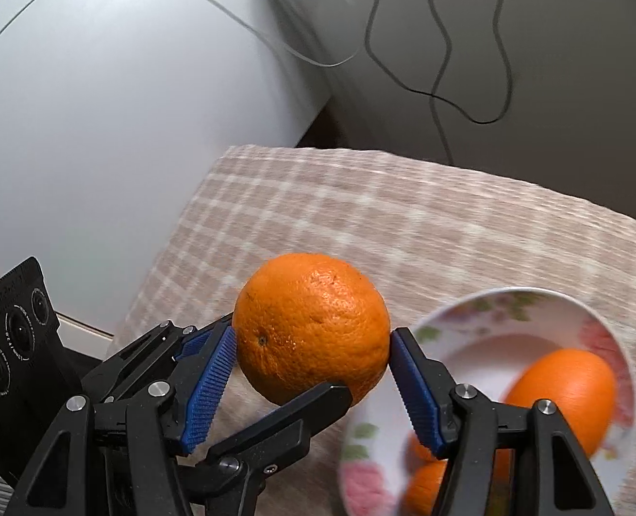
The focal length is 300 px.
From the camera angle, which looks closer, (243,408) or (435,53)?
(243,408)

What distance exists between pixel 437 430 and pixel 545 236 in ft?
0.592

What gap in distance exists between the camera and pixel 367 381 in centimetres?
10.4

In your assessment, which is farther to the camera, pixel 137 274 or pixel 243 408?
pixel 137 274

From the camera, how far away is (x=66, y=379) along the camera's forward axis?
94 mm

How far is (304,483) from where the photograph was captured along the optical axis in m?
0.165

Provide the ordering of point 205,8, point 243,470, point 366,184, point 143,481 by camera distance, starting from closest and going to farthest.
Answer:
point 143,481 < point 243,470 < point 366,184 < point 205,8

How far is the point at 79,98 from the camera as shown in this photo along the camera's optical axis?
0.769 feet

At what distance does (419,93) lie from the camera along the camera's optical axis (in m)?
0.436

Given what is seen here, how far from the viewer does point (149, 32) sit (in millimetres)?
267

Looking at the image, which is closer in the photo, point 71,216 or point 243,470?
point 243,470

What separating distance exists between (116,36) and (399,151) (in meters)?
0.586

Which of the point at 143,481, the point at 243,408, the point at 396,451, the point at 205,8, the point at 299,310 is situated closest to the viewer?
the point at 143,481

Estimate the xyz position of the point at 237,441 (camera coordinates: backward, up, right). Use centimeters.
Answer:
(-8.2, -6.0, -2.6)

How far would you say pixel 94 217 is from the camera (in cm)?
30.3

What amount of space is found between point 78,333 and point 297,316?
39.2 cm

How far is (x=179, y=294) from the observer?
1.020ft

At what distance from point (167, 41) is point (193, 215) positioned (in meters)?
0.259

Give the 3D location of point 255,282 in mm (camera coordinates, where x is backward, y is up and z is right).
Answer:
(-121, -10, -26)

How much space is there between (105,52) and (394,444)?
1.602 ft

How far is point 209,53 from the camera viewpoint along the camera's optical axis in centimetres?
35.1

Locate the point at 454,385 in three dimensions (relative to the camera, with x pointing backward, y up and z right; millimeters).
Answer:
(-78, -39, 42)

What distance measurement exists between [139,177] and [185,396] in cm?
36.7
